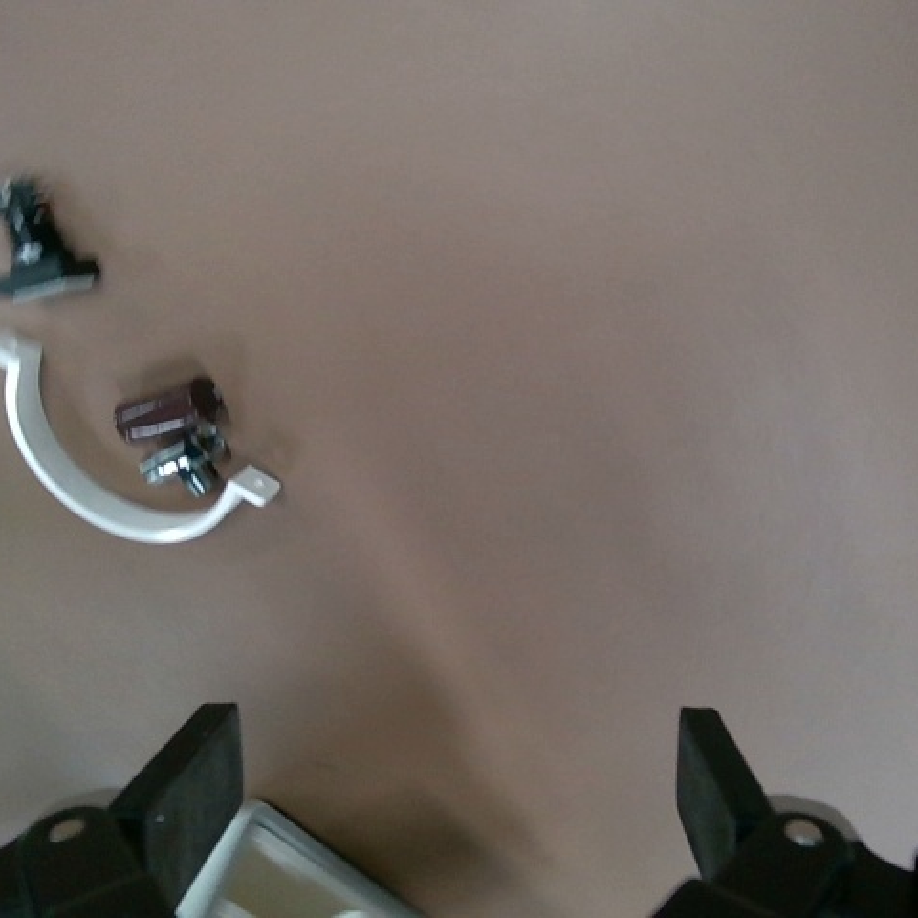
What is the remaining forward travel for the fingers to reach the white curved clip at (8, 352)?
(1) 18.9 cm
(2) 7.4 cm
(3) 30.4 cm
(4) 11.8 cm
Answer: 3
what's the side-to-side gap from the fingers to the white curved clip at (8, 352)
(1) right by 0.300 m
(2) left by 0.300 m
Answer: 2
